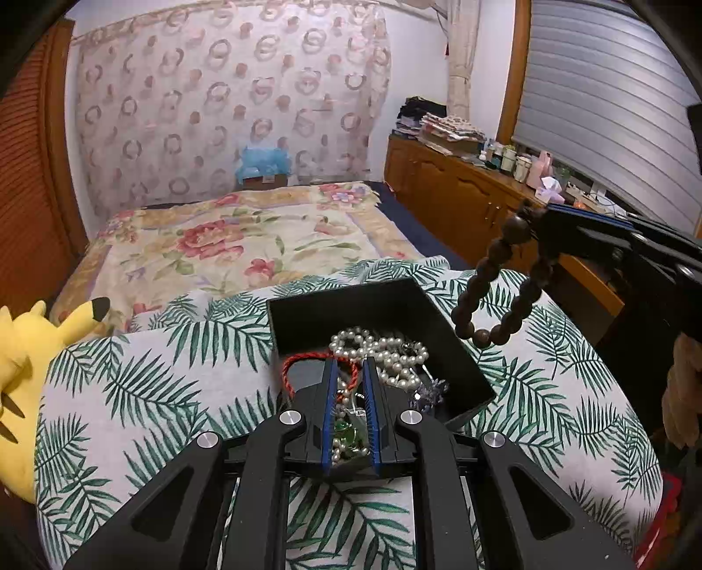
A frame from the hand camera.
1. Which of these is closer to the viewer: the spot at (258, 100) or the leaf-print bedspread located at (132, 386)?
Of the leaf-print bedspread located at (132, 386) and the spot at (258, 100), the one nearer the lens is the leaf-print bedspread located at (132, 386).
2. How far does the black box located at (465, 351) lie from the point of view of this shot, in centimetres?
Looking through the camera, the black box located at (465, 351) is about 18.0 centimetres away.
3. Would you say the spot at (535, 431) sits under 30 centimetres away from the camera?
yes
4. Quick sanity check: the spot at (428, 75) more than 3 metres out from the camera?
no
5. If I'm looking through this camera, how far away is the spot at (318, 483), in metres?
From the lens, the spot at (318, 483) is about 0.153 metres away.
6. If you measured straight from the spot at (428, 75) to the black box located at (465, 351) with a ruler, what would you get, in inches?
As the crow flies, the spot at (428, 75) to the black box located at (465, 351) is 93.2 inches.
